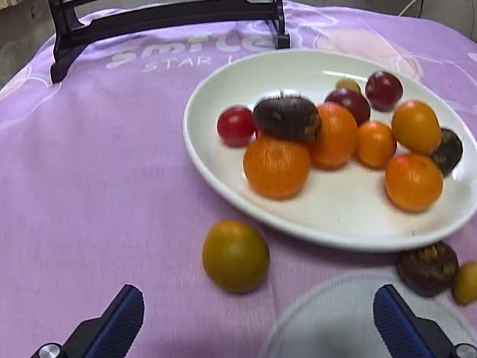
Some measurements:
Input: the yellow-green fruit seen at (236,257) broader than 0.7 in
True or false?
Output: true
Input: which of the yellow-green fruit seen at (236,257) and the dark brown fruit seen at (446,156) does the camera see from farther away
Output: Of the yellow-green fruit seen at (236,257) and the dark brown fruit seen at (446,156), the one farther from the camera is the dark brown fruit.
